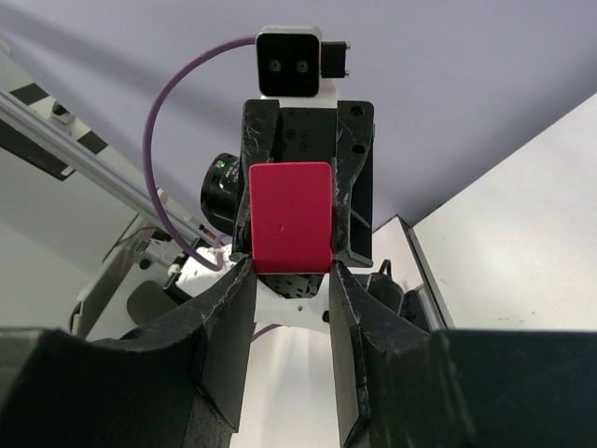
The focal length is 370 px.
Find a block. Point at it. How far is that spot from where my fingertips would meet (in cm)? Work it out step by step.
Where the fingertips would meet: pixel (292, 268), depth ≈ 14.9 cm
Block: pixel (291, 217), depth ≈ 13.4 cm
Ahead = object depth - fingertip depth = 13.4 - 14.9 = -1.5 cm
Right of the fingertips ≈ 0.0 cm
Down from the fingertips ≈ -2.0 cm
Distance = sqrt(ahead^2 + right^2 + down^2) = sqrt((-1.5)^2 + 0.0^2 + (-2.0)^2) = 2.5 cm
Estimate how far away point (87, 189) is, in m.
2.008
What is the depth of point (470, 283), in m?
0.496
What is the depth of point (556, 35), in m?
0.549
